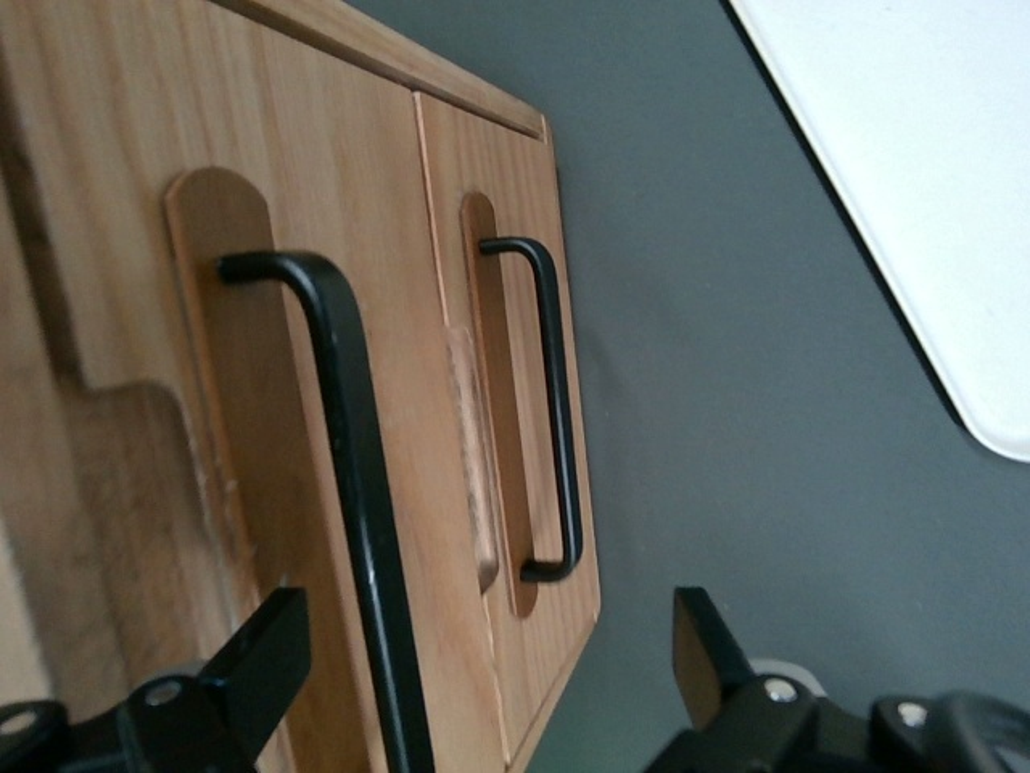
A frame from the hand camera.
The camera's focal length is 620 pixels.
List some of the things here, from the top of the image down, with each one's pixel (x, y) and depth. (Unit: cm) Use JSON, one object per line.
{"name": "white board", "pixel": [916, 113], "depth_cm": 32.0}
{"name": "wooden cabinet", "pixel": [166, 466], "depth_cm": 13.8}

